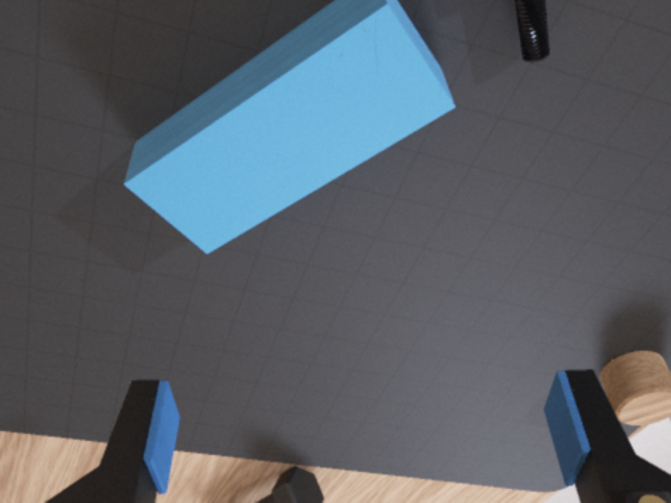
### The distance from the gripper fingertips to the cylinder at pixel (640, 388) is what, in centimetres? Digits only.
21.1

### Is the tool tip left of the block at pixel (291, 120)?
No.

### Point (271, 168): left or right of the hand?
left

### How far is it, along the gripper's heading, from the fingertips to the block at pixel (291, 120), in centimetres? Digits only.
8.5

